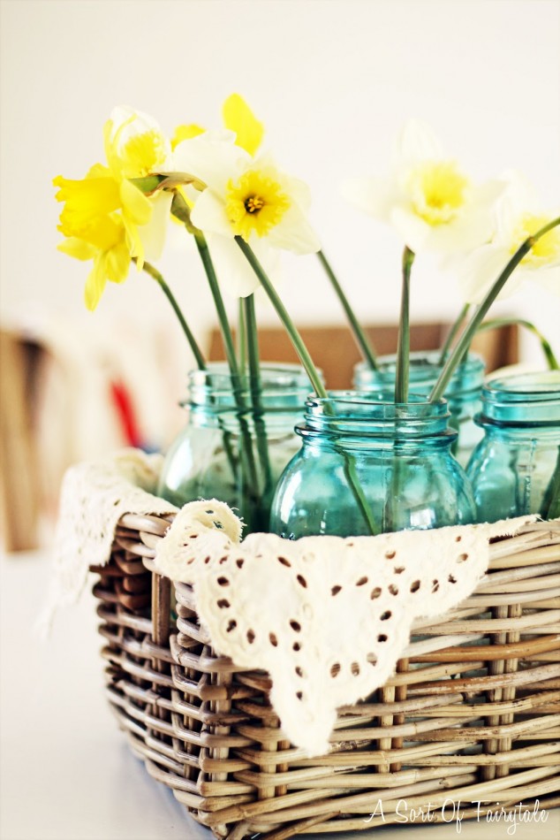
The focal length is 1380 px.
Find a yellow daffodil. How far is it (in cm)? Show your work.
Position in the image: (117, 202)
Opposite edges: (90, 309), (140, 112)
Apparent size = √((140 − 90)² + (309 − 112)²) = 203 px
True size ≈ 9.9 cm
Depth = focal length × true size / apparent size = 1380 × 9.9 / 203 = 67.3 cm
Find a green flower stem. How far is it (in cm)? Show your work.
Position in the image: (312, 377)
Opposite edges: (238, 236), (378, 533)
Apparent size = √((378 − 238)² + (533 − 236)²) = 328 px
True size ≈ 16.2 cm
Depth = focal length × true size / apparent size = 1380 × 16.2 / 328 = 68.2 cm
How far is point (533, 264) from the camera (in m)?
0.713
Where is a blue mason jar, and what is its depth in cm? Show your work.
Position in the image: (371, 470)
Opposite edges: (279, 481), (454, 460)
Apparent size = √((454 − 279)² + (481 − 460)²) = 176 px
True size ≈ 8.8 cm
Depth = focal length × true size / apparent size = 1380 × 8.8 / 176 = 69.0 cm
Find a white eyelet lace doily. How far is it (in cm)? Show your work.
Position in the image: (281, 588)
Opposite edges: (62, 524), (454, 606)
Apparent size = √((454 − 62)² + (606 − 524)²) = 400 px
True size ≈ 18.2 cm
Depth = focal length × true size / apparent size = 1380 × 18.2 / 400 = 62.8 cm
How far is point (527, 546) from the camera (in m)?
0.657
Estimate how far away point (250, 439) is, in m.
0.774
